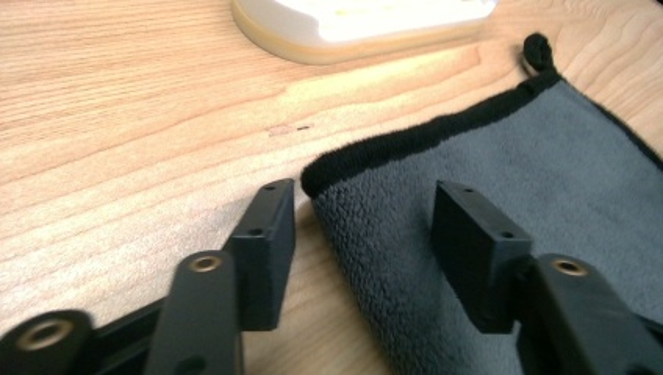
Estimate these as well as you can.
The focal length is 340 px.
I want to know how far the towel at (532, 188) is from the spot at (512, 255). Tell me briefly.
About 9.2cm apart.
From the camera, how far is the spot at (512, 255)? Tell me briefly.
The spot at (512, 255) sits about 6.9cm away.
what is distance of the towel at (532, 188) to the camera
Tell me briefly.
Approximately 14.5cm.
What distance separates the spot at (282, 155) from the camera? Tell me briefly.
It's roughly 12.7cm from the lens.
Under 23cm from the camera, the spot at (630, 191)?
yep
How far does the spot at (297, 94) lie from the point of view of this shot? Tell me briefly.
Approximately 14.5cm.
